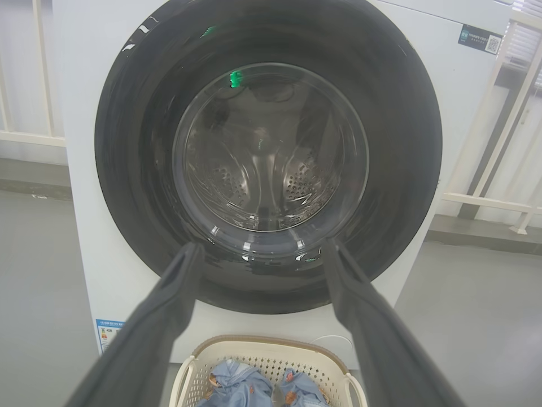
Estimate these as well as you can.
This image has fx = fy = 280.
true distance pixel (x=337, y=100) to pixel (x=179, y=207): 28.1 cm
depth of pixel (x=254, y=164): 45.9 cm
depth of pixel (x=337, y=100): 37.5 cm
